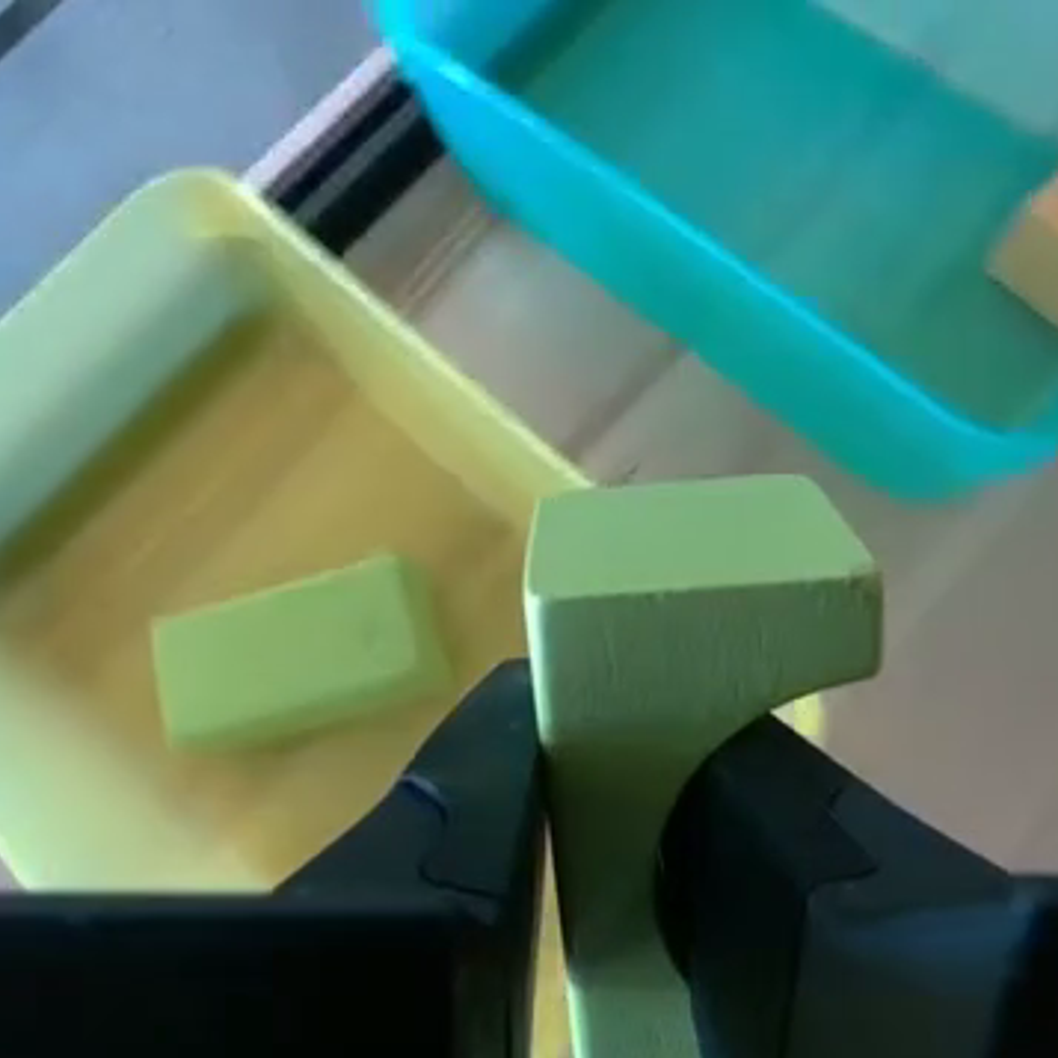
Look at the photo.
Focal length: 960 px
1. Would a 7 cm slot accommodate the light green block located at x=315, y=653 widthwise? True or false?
true
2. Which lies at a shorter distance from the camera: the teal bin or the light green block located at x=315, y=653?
light green block
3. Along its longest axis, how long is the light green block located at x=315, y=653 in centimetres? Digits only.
6.3
